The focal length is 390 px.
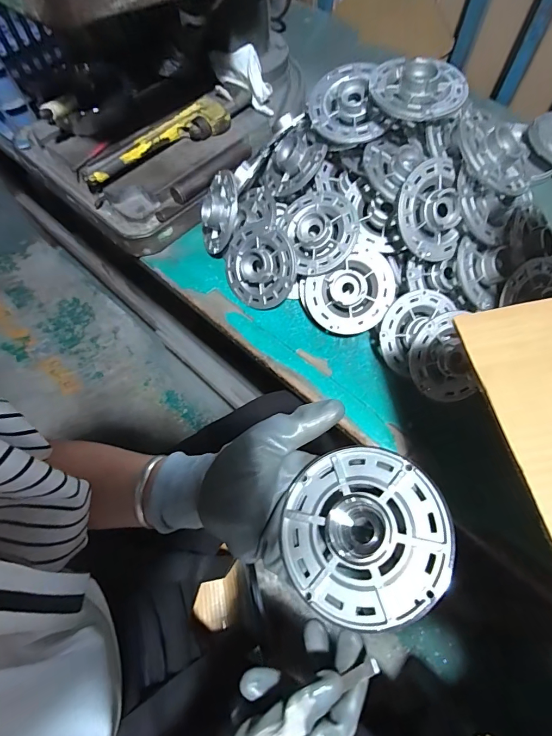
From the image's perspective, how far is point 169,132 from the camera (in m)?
0.60

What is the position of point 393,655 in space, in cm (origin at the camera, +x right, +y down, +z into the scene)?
(29.5, 71.8, 94.1)

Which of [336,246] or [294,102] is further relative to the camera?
[294,102]

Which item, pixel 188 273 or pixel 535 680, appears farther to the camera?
pixel 535 680

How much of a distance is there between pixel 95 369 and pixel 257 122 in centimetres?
96.0

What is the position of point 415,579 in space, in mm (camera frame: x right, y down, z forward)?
(84, 127, 225)

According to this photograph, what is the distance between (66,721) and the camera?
24.5 centimetres

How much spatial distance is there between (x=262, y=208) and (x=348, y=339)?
22.2 centimetres

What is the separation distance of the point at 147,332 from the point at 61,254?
0.54 meters

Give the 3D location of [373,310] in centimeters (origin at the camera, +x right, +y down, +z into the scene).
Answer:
(12.4, -7.2, 48.3)

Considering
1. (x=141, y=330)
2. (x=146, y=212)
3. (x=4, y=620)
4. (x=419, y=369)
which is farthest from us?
(x=141, y=330)

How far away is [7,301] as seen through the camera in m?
1.40

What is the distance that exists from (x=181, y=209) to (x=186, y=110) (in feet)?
0.54

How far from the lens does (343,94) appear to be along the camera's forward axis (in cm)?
47.9

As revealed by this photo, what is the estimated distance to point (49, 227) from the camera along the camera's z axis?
4.102ft

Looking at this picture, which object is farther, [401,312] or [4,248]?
[4,248]

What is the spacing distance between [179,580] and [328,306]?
0.38 metres

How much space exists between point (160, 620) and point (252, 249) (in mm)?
455

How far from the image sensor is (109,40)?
69.7 centimetres

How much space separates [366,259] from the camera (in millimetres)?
486

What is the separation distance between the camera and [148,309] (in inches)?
44.13

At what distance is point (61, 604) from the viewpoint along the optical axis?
25.9cm

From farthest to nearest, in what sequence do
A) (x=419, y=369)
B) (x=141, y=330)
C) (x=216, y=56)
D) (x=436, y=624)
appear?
1. (x=141, y=330)
2. (x=436, y=624)
3. (x=216, y=56)
4. (x=419, y=369)
